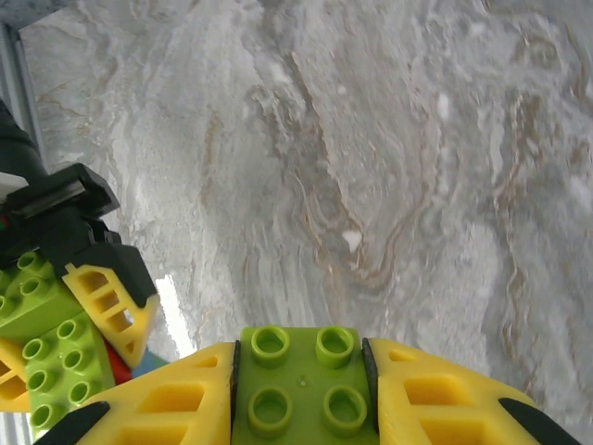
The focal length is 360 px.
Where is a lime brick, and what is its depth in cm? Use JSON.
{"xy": [38, 301], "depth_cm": 15.9}
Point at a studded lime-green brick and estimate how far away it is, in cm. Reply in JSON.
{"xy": [303, 389], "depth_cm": 8.1}
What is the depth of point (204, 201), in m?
0.402
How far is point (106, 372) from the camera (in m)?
0.159
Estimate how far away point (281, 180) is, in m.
0.395
